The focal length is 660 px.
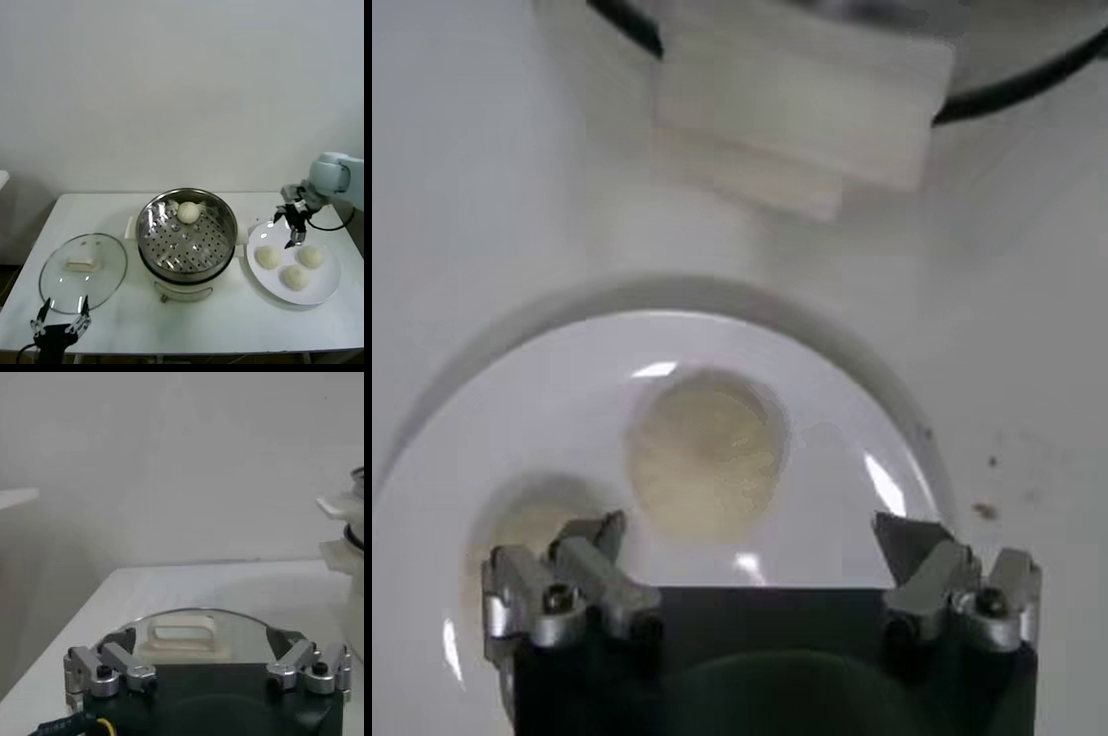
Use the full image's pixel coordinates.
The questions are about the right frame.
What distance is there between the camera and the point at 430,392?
0.349 metres

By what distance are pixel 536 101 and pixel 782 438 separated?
0.236 meters

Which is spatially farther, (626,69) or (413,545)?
(626,69)

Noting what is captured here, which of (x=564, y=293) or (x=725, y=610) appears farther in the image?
(x=564, y=293)

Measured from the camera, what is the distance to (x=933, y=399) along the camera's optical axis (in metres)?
0.392

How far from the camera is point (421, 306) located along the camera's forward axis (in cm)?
35.1

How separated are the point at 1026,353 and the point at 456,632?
0.359 meters

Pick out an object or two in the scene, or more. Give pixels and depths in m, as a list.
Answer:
- plate [704,451]: 0.364 m

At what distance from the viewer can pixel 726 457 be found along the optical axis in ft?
1.200

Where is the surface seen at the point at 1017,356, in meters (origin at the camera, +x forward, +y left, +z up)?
(0.401, -0.168, 0.007)

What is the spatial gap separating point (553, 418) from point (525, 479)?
35mm

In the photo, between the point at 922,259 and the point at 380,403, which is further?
the point at 922,259

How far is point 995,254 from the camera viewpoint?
402 millimetres

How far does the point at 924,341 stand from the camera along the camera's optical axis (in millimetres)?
393

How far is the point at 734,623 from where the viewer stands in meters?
0.155

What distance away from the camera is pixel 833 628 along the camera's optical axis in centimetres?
15.3

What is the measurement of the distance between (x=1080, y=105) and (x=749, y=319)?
9.97 inches

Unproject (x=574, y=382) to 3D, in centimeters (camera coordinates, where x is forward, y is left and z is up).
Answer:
(34.7, 8.8, -0.8)
